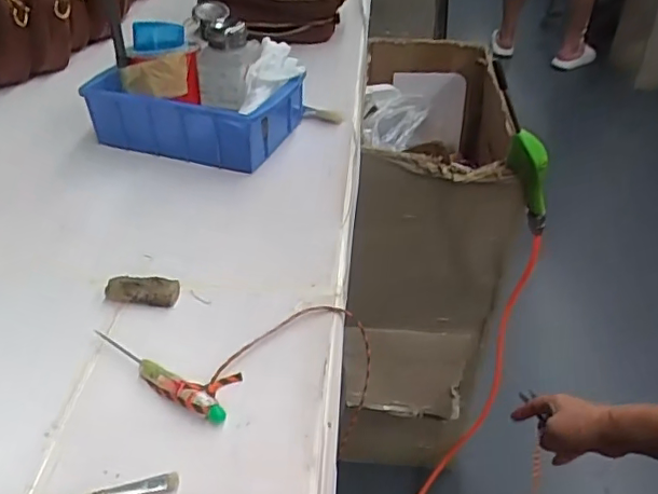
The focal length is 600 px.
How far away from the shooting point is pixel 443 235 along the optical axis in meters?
0.814

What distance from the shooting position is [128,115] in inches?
23.68

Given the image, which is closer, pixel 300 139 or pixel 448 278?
pixel 300 139

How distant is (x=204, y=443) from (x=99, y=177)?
1.110 ft

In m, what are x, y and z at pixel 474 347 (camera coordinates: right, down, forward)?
(0.230, 0.160, 0.954)

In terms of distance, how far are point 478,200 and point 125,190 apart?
43.3cm

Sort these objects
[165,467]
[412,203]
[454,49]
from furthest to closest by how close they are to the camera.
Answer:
[454,49] → [412,203] → [165,467]

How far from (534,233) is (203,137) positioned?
0.465 metres

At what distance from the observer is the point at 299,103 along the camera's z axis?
2.152 ft

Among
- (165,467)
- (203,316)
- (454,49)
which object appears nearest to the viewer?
(165,467)

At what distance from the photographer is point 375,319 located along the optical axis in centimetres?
92.8

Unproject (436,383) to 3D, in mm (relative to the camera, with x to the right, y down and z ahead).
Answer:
(173, 220, 972)

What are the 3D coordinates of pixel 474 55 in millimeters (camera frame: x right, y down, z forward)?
(273, -361, 1134)

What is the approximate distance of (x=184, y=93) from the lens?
0.626 meters

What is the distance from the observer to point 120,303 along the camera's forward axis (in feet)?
1.446

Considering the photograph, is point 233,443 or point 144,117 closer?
point 233,443

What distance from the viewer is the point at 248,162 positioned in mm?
618

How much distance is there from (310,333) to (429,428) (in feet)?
2.358

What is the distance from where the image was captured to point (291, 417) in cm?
36.2

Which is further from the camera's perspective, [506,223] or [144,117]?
[506,223]

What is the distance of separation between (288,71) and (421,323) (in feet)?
1.556

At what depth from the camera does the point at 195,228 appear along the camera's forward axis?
592 millimetres

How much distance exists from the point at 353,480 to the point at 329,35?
80.1 centimetres
